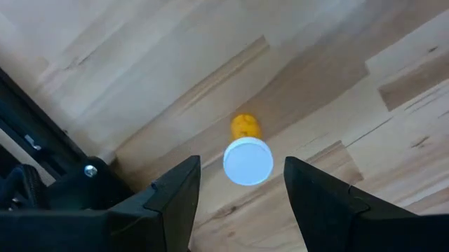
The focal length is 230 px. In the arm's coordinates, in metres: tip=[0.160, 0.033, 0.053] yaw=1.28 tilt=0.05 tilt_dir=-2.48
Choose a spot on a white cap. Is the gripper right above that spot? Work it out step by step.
White cap: pixel (248, 157)
Spot straight below the gripper: (246, 161)
Gap right in the picture ≈ 0.000 m
Gap up in the picture ≈ 0.002 m
Picture right, in the arm's axes = (cos(yaw), sin(yaw)) = (cos(1.28), sin(1.28)) = (0.287, 0.958)
Picture up, in the arm's axes = (-sin(yaw), cos(yaw)) = (-0.958, 0.287)
Move = gap right × picture right + gap up × picture up = 0.000 × (0.287, 0.958) + 0.002 × (-0.958, 0.287) = (-0.002, 0.001) m
Goal = tip + move = (0.160, 0.033) + (-0.002, 0.001) = (0.158, 0.034) m
Distance to move = √((-0.002)² + 0.001²) = 0.002 m
Lined up (within 0.02 m)? 0.002 < 0.02, so yes
